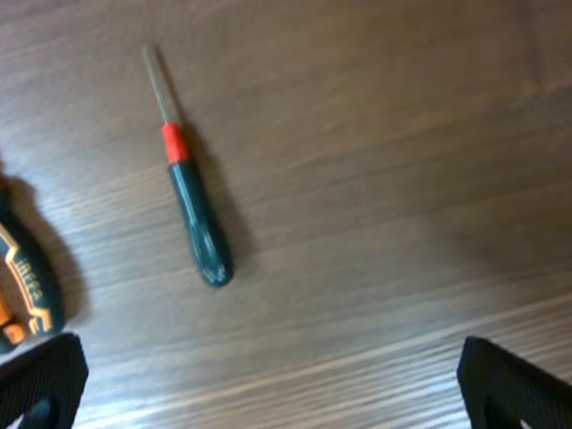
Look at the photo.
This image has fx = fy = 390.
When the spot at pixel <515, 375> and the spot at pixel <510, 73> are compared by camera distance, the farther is the spot at pixel <510, 73>.
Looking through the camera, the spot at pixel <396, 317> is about 9 in away.
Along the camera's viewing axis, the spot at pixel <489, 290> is 9 in out.
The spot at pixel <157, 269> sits 9 in from the camera.
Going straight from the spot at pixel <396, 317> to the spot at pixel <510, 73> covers 6 in.
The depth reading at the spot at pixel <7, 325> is 9 in.
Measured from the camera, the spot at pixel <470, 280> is 9 in away.
